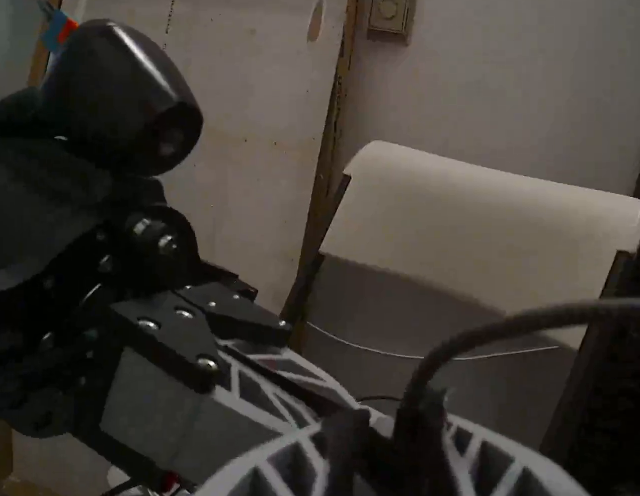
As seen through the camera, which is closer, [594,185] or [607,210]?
[607,210]

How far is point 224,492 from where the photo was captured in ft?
0.266

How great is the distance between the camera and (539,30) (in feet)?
2.854

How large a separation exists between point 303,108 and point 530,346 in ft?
2.266

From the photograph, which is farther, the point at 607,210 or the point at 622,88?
the point at 622,88

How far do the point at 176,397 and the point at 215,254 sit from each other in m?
0.831

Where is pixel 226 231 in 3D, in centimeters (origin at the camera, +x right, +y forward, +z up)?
(-17.8, 94.5, 3.5)

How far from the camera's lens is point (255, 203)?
931 mm

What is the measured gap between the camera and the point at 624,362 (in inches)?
33.15

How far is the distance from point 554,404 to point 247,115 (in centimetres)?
88.8

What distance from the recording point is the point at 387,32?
93.1 centimetres

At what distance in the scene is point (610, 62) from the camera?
845 millimetres

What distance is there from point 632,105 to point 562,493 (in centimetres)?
100.2

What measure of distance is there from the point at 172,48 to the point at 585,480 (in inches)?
47.10

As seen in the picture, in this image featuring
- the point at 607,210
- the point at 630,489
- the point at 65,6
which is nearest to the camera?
the point at 607,210

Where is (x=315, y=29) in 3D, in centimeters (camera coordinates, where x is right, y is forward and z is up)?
(-1.2, 88.6, 39.3)

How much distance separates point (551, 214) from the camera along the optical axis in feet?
2.132

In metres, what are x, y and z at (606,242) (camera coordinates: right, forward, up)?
(0.363, 0.577, 0.012)

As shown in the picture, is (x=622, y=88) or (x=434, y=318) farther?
(x=434, y=318)

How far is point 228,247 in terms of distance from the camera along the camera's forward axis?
946mm

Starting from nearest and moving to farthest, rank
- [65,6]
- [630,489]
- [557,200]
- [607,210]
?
[607,210], [557,200], [630,489], [65,6]

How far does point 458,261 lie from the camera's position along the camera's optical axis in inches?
29.06

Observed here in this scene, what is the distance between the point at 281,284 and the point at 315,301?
0.668 ft
